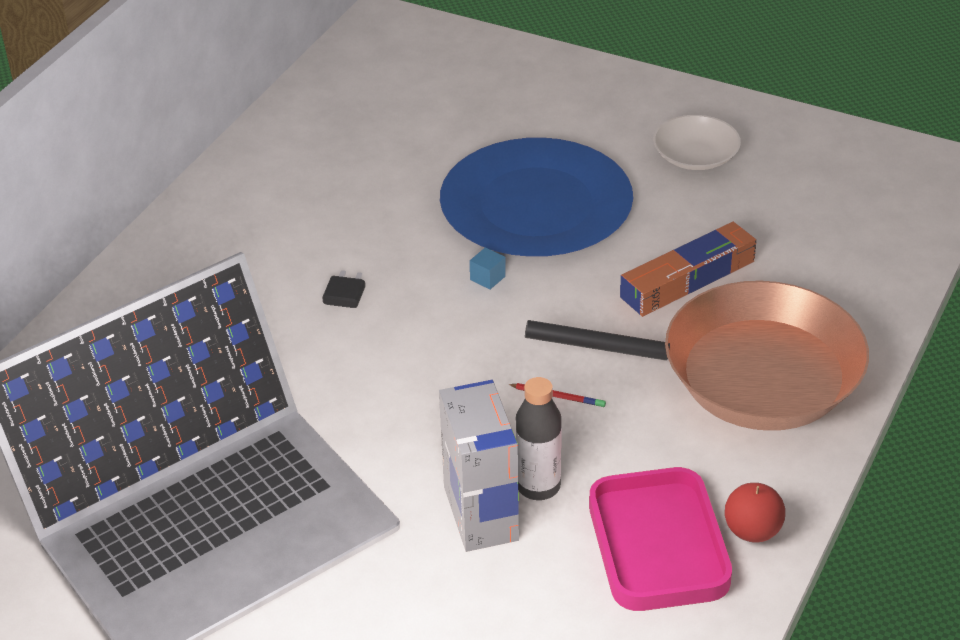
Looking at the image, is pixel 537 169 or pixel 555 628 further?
pixel 537 169

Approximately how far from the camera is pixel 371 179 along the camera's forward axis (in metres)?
2.482

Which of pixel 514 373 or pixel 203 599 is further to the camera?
pixel 514 373

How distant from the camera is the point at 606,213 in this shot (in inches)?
94.37

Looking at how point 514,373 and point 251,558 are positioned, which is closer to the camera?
point 251,558

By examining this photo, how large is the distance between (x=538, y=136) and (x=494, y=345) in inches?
17.22

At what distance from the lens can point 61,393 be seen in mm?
1973

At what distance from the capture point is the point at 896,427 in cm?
316.1

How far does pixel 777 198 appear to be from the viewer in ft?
7.973

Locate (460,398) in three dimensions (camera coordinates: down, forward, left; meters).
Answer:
(0.084, 1.936, 0.021)

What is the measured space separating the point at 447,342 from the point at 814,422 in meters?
0.456

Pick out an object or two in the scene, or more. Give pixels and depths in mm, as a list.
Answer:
- box (687, 268): 2266 mm

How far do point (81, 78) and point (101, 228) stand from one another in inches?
8.79

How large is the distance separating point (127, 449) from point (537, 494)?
0.462 meters

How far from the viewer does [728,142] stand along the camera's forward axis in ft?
8.216

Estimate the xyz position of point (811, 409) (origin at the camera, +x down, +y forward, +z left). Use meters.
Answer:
(0.105, 2.125, -0.389)

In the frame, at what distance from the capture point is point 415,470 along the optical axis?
2072 millimetres

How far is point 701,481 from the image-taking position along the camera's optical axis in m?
2.017
